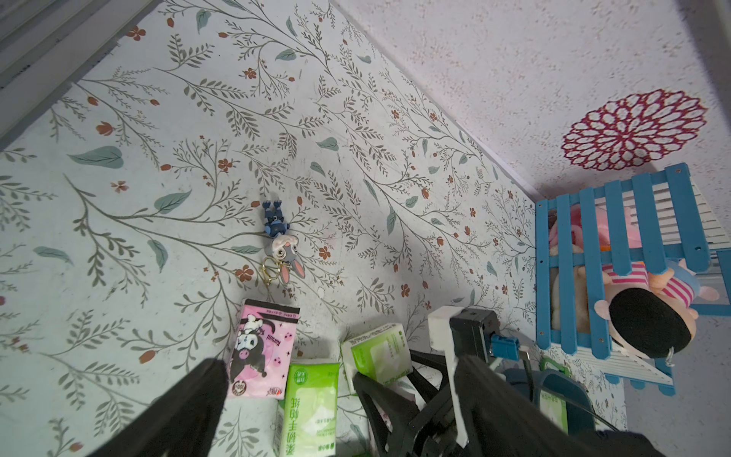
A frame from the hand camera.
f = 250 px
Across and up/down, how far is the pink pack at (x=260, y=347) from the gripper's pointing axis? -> It's 3.0 inches left and 4.0 inches down.
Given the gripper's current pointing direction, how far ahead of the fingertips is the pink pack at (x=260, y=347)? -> It's 3.7 inches.
